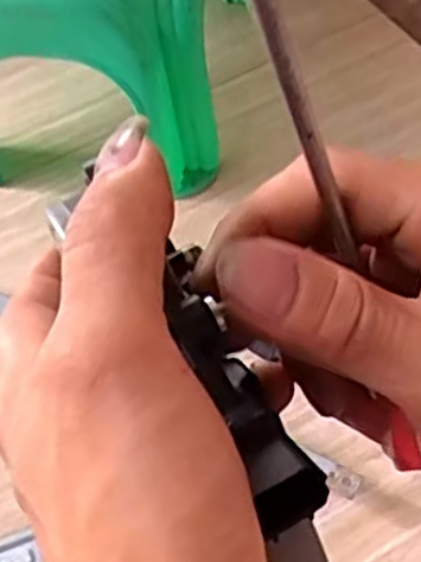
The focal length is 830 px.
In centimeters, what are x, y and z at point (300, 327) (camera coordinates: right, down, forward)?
(2.2, 1.1, 19.8)

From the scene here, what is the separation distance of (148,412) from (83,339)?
20 millimetres

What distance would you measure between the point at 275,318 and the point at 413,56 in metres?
0.791

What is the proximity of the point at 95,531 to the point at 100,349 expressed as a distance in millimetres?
36

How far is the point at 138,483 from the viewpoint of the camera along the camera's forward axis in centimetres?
15.8

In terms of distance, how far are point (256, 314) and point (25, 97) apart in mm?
795

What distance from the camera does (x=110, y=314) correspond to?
0.170m

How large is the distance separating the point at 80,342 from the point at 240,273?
0.045m

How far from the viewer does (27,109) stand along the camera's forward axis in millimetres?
939

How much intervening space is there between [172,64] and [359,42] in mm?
262

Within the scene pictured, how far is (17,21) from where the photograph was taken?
0.737 meters

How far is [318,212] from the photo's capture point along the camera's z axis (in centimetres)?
21.9

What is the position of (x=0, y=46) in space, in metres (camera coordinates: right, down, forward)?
(-0.179, -0.200, 0.757)

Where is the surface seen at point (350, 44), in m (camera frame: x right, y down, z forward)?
(0.154, -0.257, 0.930)

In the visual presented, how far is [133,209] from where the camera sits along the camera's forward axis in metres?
0.188

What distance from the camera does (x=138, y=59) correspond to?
2.428 feet

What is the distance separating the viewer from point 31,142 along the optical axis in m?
0.931

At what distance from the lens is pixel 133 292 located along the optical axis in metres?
0.177
